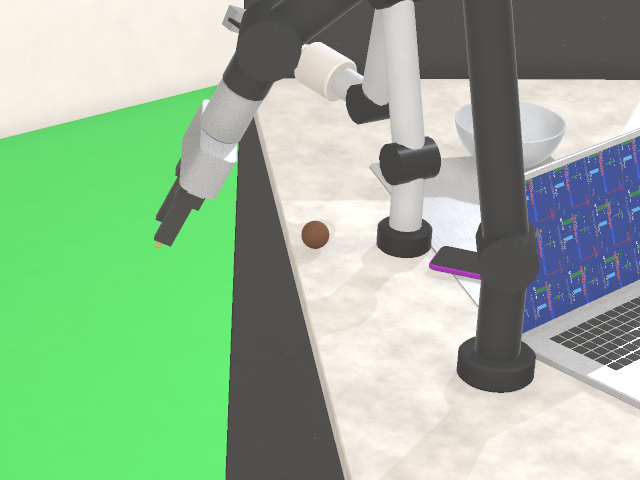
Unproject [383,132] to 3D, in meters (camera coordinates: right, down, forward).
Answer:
(0.102, -0.172, 3.536)

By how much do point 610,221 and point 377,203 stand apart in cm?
41.9

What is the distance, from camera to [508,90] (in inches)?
103.69

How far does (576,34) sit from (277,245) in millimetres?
632

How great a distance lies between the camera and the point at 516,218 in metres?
2.704

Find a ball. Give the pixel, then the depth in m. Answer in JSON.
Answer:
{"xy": [315, 234], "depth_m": 3.111}

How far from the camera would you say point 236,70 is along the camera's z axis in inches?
102.24

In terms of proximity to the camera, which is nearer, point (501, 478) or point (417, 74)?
point (501, 478)

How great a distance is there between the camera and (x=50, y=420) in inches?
173.13

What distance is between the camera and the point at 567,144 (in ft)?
11.585

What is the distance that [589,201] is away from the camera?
2.974 metres

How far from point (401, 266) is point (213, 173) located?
0.539m

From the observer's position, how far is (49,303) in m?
4.852

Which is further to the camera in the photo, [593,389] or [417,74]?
[417,74]

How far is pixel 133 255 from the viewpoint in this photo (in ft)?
16.701

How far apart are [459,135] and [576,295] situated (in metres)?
0.522

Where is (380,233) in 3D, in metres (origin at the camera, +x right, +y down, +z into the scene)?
(0.086, -0.009, 3.126)

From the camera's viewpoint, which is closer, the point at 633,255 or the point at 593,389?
the point at 593,389
